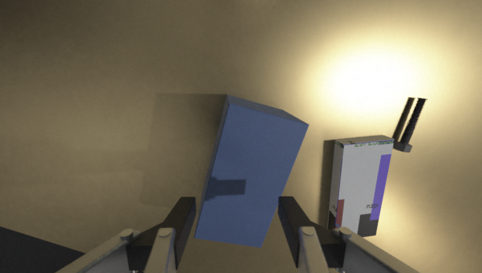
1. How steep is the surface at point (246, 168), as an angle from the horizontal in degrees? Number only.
0
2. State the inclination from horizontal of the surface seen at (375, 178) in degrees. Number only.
0
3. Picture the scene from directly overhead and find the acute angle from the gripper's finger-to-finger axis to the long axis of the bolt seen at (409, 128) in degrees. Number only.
82
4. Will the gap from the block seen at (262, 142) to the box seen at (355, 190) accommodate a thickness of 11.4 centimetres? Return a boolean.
False
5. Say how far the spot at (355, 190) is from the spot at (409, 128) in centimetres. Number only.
7.9
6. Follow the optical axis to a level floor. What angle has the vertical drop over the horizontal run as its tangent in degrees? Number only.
72
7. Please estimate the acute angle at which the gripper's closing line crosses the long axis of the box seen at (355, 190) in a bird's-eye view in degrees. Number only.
86
